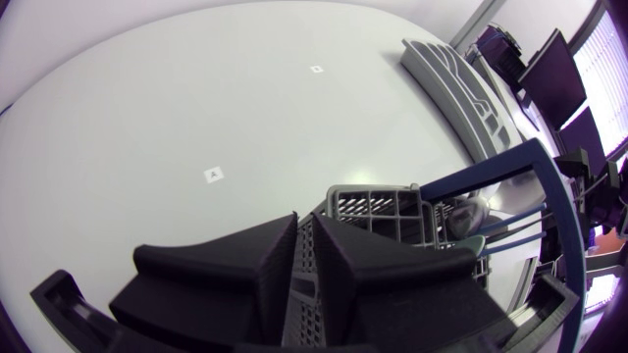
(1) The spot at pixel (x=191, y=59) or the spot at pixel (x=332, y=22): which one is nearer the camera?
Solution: The spot at pixel (x=191, y=59)
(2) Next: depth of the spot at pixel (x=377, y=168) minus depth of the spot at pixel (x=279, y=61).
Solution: -0.043 metres
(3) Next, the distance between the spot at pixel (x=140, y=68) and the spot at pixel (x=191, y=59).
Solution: 0.087 metres
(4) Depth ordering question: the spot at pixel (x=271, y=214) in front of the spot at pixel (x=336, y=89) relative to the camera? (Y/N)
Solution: Y
